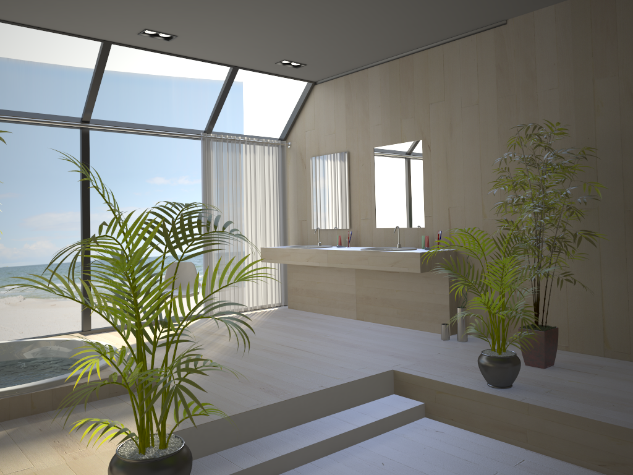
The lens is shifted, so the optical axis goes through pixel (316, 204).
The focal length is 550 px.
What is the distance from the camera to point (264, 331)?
535 cm

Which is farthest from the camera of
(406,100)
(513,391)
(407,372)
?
(406,100)

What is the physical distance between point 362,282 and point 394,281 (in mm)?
455

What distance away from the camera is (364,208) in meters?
5.99

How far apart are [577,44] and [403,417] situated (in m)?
3.08

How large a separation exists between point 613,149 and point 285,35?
287cm

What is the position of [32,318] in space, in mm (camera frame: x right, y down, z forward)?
(-7441, 2973, 14334)

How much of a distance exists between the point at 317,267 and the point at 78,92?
11.6 meters

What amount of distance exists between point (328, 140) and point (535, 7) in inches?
107

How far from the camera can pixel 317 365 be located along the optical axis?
4.03m

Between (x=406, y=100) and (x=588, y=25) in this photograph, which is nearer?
(x=588, y=25)

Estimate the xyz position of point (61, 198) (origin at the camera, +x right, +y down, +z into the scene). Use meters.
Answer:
(-6.91, -0.16, 14.83)

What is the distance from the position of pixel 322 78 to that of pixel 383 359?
3.55 metres

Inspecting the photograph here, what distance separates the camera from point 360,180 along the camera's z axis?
19.8ft

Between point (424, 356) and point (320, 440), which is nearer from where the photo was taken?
point (320, 440)

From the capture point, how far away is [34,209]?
14476mm

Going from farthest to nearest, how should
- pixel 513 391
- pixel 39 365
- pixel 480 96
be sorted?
pixel 480 96
pixel 39 365
pixel 513 391

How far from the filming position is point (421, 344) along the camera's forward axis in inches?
183

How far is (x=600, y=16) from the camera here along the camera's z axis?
4.12m

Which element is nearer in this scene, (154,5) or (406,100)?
(154,5)

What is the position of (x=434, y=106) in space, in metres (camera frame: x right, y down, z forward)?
(1.14, -0.94, 5.28)

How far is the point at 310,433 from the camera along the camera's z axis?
3183 millimetres

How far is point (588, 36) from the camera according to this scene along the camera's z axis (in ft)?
13.7
